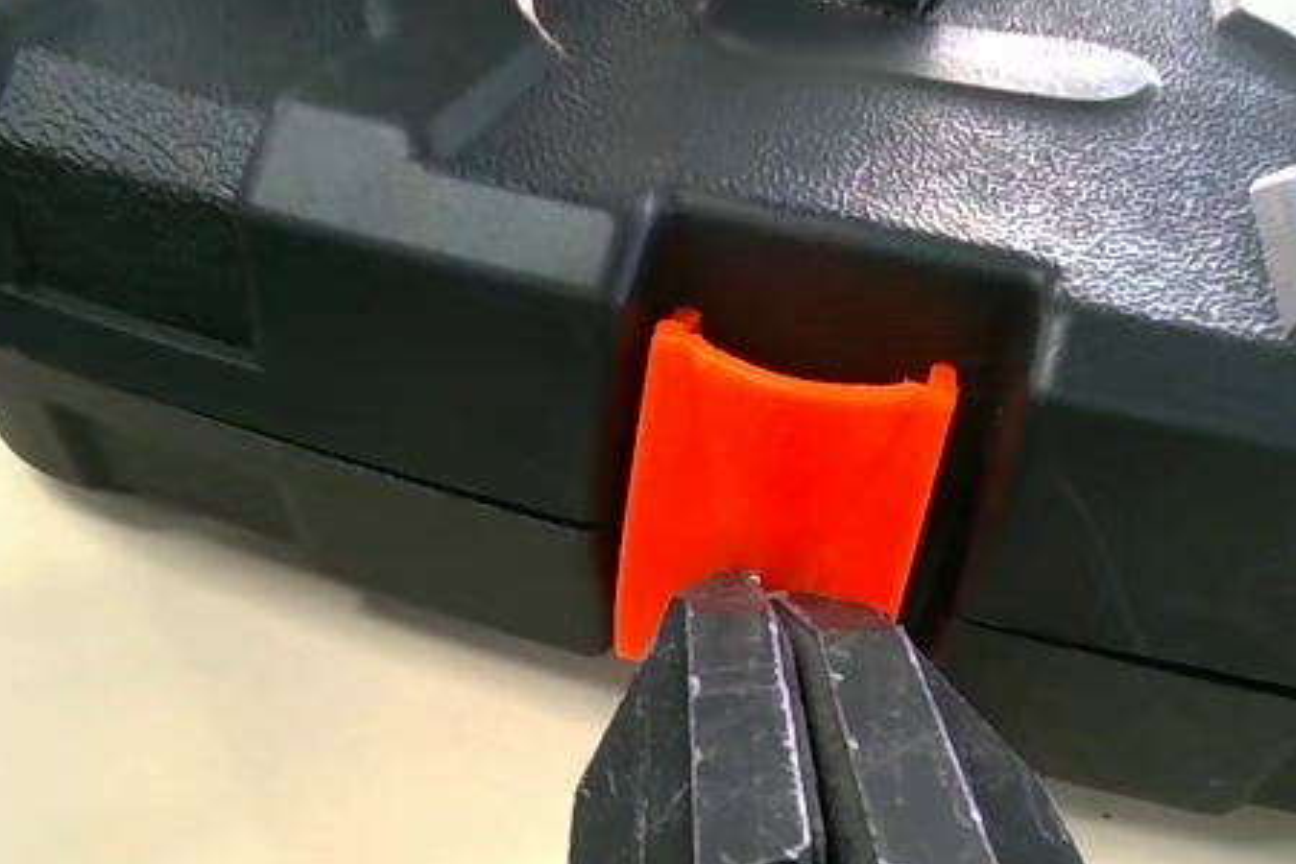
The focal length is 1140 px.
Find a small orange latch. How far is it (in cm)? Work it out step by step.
Location: (796, 482)
Opposite edges: (630, 480), (916, 537)
Apparent span = sqrt((916 - 630)**2 + (537 - 480)**2) = 292 px
Real span ~ 2.7 cm
Distance = focal length * real span / apparent span = 1140 * 2.7 / 292 = 10.5 cm
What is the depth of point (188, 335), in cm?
11.7
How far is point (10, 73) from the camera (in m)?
0.112
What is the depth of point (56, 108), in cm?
11.1
